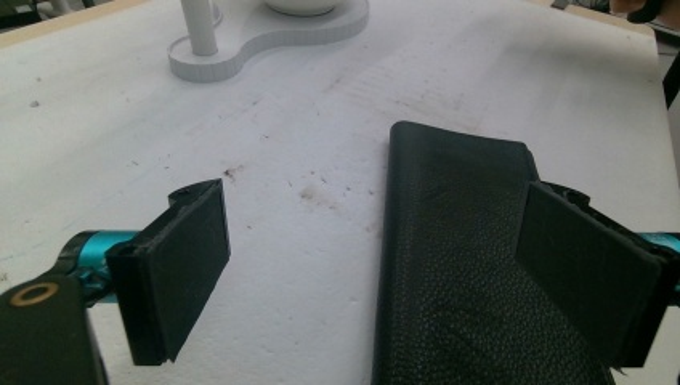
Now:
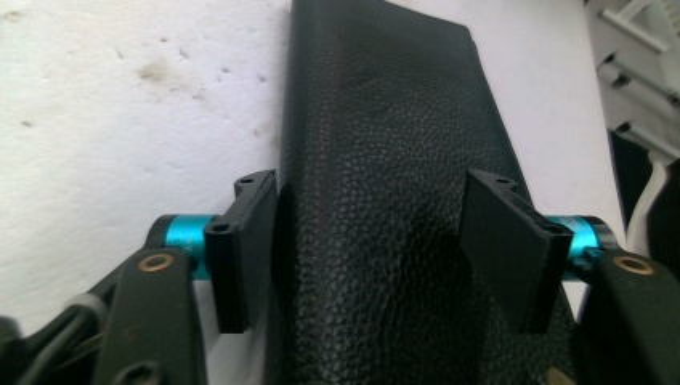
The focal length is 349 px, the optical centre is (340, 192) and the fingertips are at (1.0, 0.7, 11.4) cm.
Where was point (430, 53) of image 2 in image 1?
[490, 168]
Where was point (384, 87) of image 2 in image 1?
[451, 198]
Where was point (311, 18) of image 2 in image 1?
[401, 151]
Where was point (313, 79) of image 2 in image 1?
[402, 196]
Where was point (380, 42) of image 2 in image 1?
[451, 163]
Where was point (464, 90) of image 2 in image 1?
[517, 195]
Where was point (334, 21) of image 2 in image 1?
[417, 152]
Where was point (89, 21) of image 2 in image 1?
[274, 166]
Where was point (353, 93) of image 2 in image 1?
[429, 204]
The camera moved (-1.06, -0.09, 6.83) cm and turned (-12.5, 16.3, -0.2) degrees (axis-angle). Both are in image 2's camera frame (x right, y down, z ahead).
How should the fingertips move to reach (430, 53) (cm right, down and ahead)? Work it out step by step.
Match in image 1: (490, 168)
Lens distortion: small
Without the rotation = (490, 168) rotated by (12.5, -16.3, 0.2) degrees = (386, 94)
Parallax in x = 386 - 430 = -44 px
Pixels from centre = 386 - 340 = 46 px
Depth = (focal length · move right - pixels from centre · move ahead) / parallax = (349 · (-1.06) - 46 · 6.83) / (-44) = (-369.94 - 314.18) / (-44) = -684.12 / (-44) = 15.5 cm
Right of the camera = (x - centre x) · depth / focal length = (430 - 340) · 15.5 / 349 = 4.0 cm
Down from the camera = (y - centre y) · depth / focal length = (53 - 192) · 15.5 / 349 = -6.2 cm
From the fingertips = (right, down, depth) - fingertips = (4.0, -6.2, 15.5) - (1.0, 0.7, 11.4) = (3.0, -6.9, 4.1) cm
Would closing now pinch that exact spot? no
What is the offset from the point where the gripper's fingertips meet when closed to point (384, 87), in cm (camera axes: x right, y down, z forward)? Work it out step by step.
Match in image 1: (451, 198)
Lens distortion: small
Without the rotation = (451, 198) rotated by (12.5, -16.3, 0.2) degrees = (349, 122)
Parallax in x = 349 - 384 = -35 px
Pixels from centre = 349 - 340 = 9 px
Depth = (focal length · move right - pixels from centre · move ahead) / parallax = (349 · (-1.06) - 9 · 6.83) / (-35) = (-369.94 - 61.47) / (-35) = -431.41 / (-35) = 12.3 cm
Right of the camera = (x - centre x) · depth / focal length = (384 - 340) · 12.3 / 349 = 1.6 cm
Down from the camera = (y - centre y) · depth / focal length = (87 - 192) · 12.3 / 349 = -3.7 cm
From the fingertips = (right, down, depth) - fingertips = (1.6, -3.7, 12.3) - (1.0, 0.7, 11.4) = (0.6, -4.4, 0.9) cm
Would closing now pinch that exact spot? no
